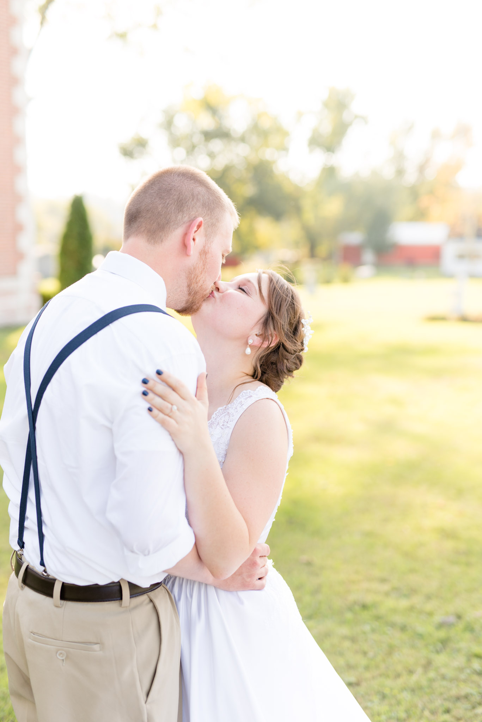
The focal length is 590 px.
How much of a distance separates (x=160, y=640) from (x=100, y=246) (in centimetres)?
4696

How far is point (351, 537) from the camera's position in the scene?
5469 millimetres

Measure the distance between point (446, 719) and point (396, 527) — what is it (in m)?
2.45

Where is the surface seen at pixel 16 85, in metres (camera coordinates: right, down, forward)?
(-6.04, -7.41, 15.77)

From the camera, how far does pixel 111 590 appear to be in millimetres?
1635

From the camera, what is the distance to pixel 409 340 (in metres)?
16.7

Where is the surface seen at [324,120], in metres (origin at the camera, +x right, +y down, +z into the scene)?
(7.30, -21.10, 51.34)

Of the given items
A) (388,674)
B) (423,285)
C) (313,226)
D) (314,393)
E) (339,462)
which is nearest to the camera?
(388,674)

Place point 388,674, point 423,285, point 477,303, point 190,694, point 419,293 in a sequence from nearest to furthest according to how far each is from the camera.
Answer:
point 190,694, point 388,674, point 477,303, point 419,293, point 423,285

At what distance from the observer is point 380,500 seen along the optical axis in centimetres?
625

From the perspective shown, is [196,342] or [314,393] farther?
[314,393]

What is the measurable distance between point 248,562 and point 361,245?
69.1 m

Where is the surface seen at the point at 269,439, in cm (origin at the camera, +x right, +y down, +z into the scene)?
(10, 28, 209)

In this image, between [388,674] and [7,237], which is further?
[7,237]

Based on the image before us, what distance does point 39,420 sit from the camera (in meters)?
1.54

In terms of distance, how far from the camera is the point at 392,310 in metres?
23.9

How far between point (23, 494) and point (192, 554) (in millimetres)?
501

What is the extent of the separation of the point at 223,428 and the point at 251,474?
12.0 inches

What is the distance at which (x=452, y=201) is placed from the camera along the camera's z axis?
33500 mm

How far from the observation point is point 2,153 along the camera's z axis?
15.7 metres

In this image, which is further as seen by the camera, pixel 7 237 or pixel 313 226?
pixel 313 226

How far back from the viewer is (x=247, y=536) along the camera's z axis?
1720 mm

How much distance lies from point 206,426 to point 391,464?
20.3ft
